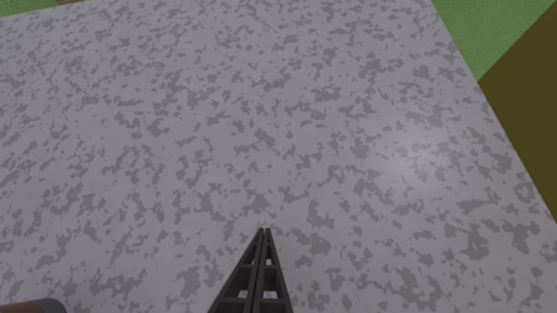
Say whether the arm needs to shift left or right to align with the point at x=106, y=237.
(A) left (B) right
(A) left
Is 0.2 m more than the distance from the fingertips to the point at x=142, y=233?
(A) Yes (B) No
(A) Yes
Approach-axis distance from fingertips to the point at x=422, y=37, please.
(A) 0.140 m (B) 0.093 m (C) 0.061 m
(B) 0.093 m
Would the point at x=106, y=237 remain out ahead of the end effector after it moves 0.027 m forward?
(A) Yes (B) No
(B) No
